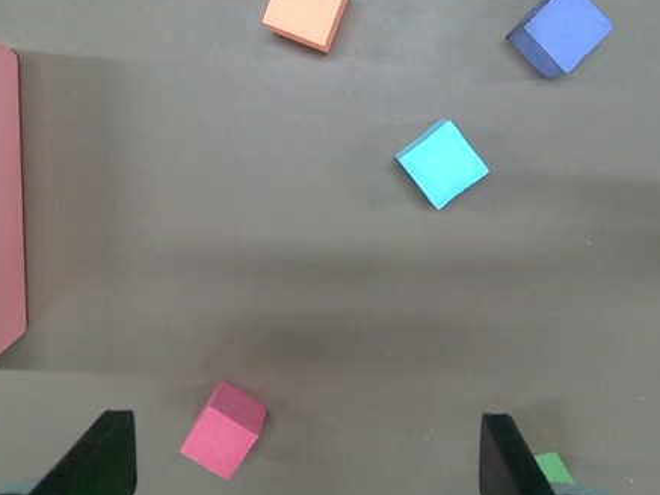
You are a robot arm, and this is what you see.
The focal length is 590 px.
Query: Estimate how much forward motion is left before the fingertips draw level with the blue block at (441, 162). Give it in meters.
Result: 0.381
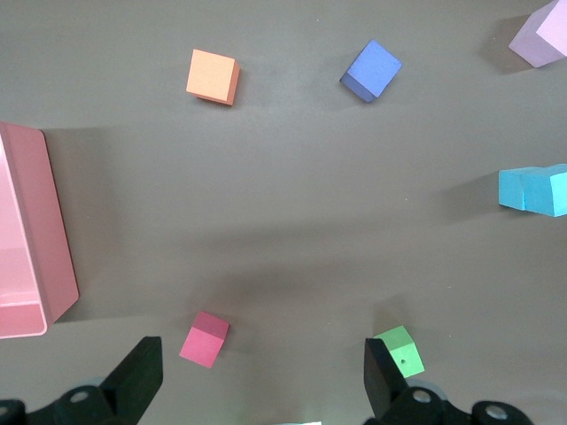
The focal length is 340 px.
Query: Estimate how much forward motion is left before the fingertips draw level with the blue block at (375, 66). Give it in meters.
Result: 0.348
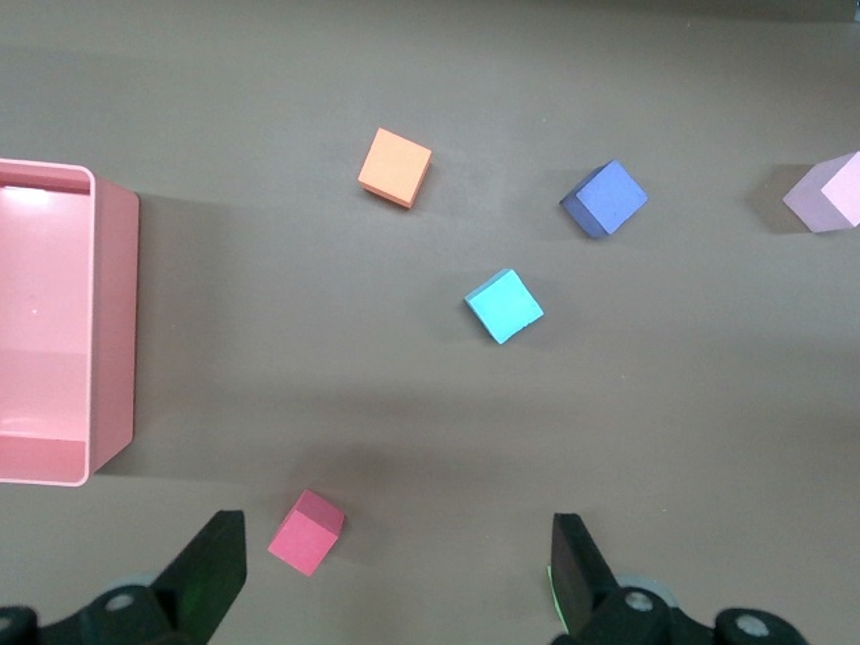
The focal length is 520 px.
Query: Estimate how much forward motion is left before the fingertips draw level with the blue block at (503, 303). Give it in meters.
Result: 0.409
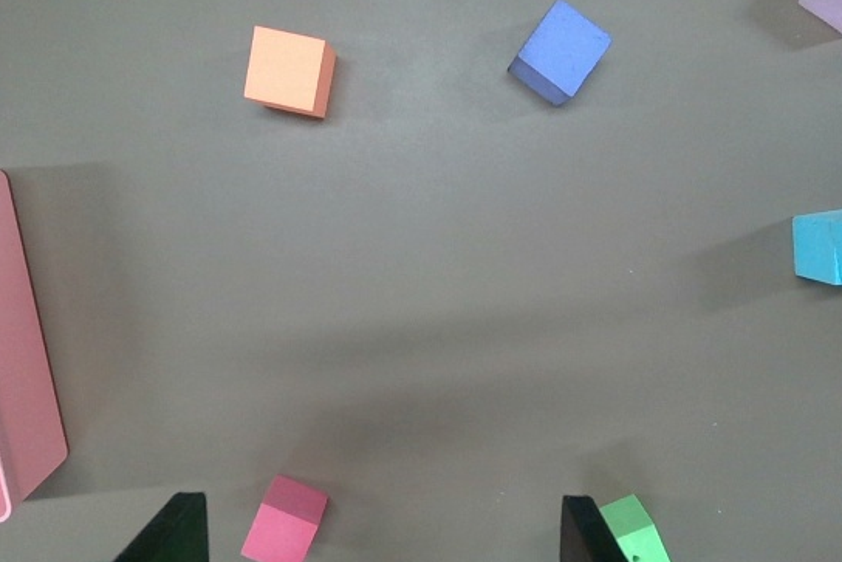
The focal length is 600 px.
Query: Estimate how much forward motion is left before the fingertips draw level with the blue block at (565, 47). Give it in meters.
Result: 0.356
